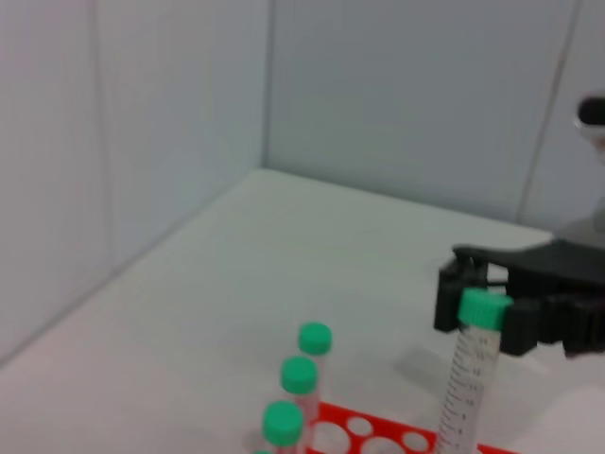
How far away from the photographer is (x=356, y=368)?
51.7cm

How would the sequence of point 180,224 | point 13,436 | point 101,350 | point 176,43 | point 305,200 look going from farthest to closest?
point 305,200 > point 180,224 > point 176,43 > point 101,350 > point 13,436

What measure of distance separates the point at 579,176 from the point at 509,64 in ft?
0.597

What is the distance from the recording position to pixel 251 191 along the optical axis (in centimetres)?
82.4

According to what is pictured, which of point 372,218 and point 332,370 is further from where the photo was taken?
point 372,218

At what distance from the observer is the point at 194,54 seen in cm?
63.7

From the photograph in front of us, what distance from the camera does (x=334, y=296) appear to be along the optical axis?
61.4cm

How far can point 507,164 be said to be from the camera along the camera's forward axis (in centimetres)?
81.1

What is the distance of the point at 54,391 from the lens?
45.4cm

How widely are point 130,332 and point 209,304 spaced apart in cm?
8.4

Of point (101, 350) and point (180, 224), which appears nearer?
point (101, 350)

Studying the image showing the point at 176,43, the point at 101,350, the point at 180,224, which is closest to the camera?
the point at 101,350

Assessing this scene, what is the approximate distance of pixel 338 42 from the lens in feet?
2.638

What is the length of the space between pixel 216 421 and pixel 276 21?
576mm

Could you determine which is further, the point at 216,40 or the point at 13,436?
the point at 216,40

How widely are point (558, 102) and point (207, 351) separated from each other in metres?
0.559

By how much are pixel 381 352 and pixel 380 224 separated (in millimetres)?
270

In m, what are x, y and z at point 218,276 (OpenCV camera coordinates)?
(-0.083, 0.051, 0.622)

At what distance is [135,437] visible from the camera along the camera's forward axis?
0.424m

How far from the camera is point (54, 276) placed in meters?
0.512

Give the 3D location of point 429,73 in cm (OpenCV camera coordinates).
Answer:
(18.2, -21.3, 78.9)

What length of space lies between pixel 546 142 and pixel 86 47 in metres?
0.597

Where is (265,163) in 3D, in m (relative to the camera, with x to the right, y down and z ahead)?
(-0.049, -0.106, 0.915)
